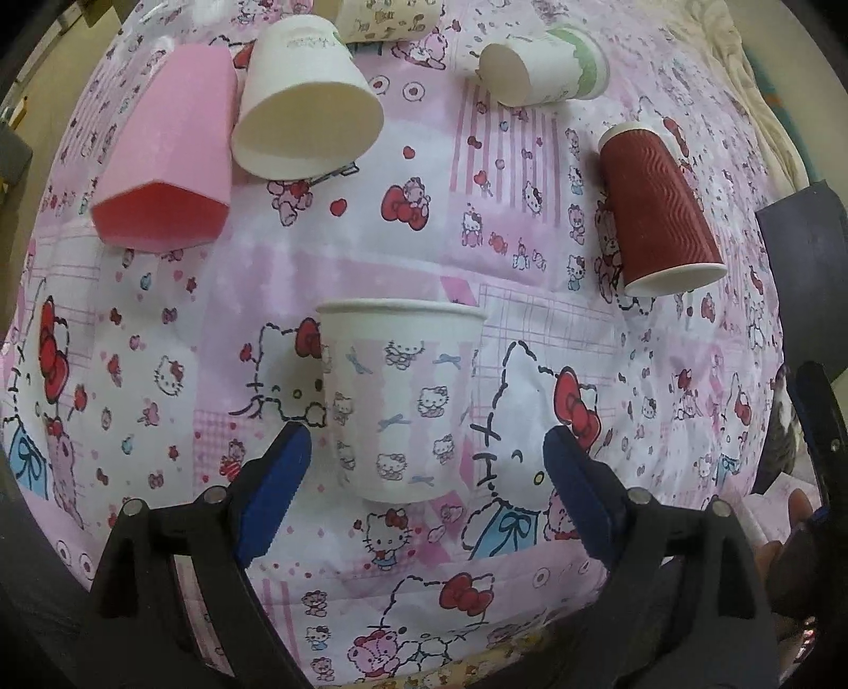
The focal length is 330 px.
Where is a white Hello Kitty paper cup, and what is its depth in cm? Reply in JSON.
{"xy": [400, 402], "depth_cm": 10.2}
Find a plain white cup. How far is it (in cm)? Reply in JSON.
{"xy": [307, 106], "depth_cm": 10.2}
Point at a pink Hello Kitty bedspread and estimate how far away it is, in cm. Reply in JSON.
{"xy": [222, 296], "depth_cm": 13.6}
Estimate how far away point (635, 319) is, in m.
0.23
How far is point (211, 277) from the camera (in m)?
0.13
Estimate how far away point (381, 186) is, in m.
0.16
